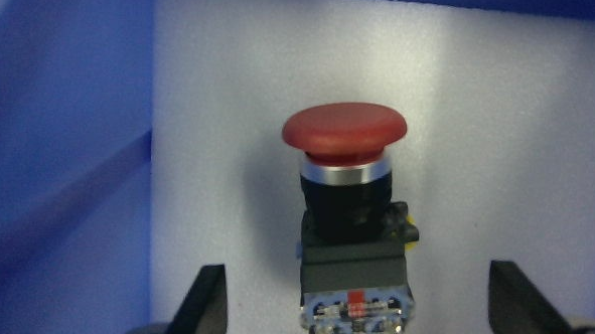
Operator: How far off are the gripper fingertips from the white foam located at (518, 106)?
1. 3.4 inches
2. 7.0 inches
Robot: 1
